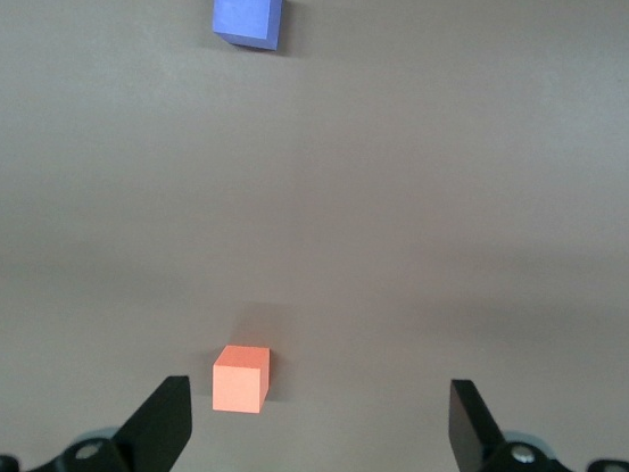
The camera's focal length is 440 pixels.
(1) Looking at the picture, is the orange block at 242,366 to the right or to the left of the fingertips?
Solution: left
(2) Will a move to the left bring the gripper farther from the blue block at 248,2? (Y/N)
Solution: N
(3) Is the orange block at 242,366 located up or down from the blue block at 248,2, as seen in the picture?
Solution: down
